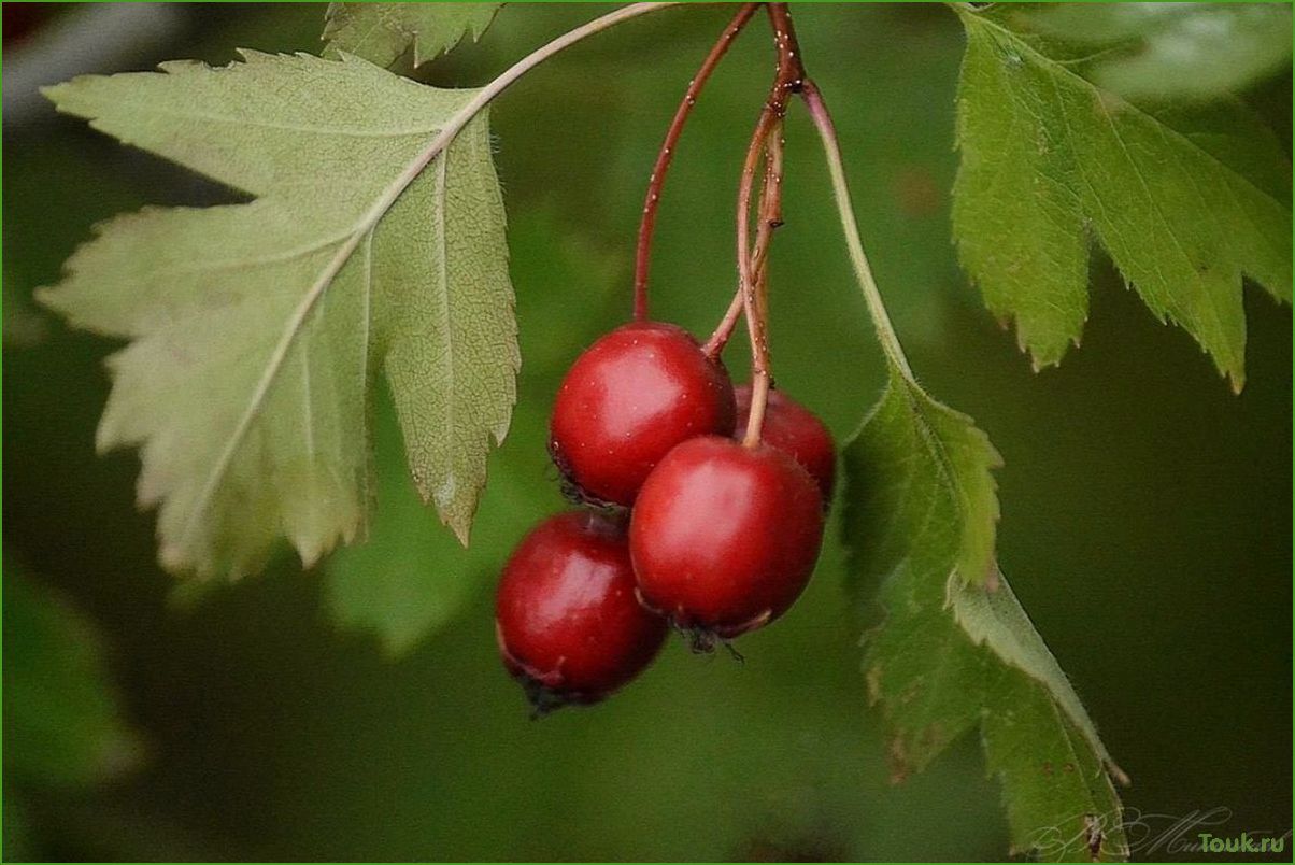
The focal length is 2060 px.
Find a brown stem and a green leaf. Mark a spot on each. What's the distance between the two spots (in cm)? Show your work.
Brown stem: pixel (762, 243), depth ≈ 13.1 cm
Green leaf: pixel (296, 300), depth ≈ 12.8 cm
Gap across the image ≈ 2.9 cm
Depth gap = 13.1 − 12.8 = 0.3 cm
Total distance = √(gap across the image² + depth gap²) = √(2.9² + 0.3²) = 2.9 cm
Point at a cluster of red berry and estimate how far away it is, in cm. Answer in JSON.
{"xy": [658, 515], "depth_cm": 12.1}
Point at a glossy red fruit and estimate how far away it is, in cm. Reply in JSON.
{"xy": [725, 535], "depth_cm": 12.0}
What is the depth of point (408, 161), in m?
0.13
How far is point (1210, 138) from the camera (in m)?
0.14
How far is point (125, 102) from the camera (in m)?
0.13
